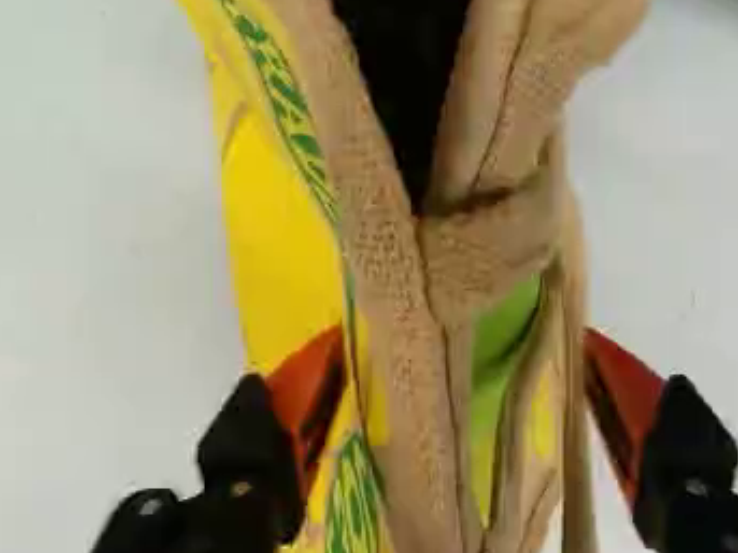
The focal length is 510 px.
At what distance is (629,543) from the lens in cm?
41.5

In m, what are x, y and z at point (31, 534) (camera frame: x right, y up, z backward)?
(-0.252, -0.196, -0.448)

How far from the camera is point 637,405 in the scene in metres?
0.137

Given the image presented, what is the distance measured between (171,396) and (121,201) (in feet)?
0.477

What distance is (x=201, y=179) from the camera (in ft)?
1.259

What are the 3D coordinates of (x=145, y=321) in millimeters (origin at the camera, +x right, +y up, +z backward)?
(-157, -32, -408)

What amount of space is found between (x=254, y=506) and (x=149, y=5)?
353 mm

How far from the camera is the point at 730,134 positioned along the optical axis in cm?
34.5

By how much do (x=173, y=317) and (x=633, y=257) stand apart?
13.57 inches

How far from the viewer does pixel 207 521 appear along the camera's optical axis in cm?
12.6

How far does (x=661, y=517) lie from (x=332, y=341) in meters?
0.113

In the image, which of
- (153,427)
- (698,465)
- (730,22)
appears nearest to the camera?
(698,465)

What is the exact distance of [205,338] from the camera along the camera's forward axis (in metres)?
0.407

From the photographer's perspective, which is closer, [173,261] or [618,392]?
[618,392]

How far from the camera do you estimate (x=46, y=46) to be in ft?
1.231

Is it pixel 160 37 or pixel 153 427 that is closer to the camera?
pixel 160 37

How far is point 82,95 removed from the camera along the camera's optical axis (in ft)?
1.246

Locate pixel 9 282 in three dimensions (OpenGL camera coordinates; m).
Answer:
(-0.245, -0.004, -0.409)

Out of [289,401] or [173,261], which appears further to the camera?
[173,261]

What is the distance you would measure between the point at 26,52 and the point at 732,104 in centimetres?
49.2

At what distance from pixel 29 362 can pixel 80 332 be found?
1.72 inches

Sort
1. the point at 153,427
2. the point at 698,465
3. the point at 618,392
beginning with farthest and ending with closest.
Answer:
1. the point at 153,427
2. the point at 618,392
3. the point at 698,465

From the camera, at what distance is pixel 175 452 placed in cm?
42.7
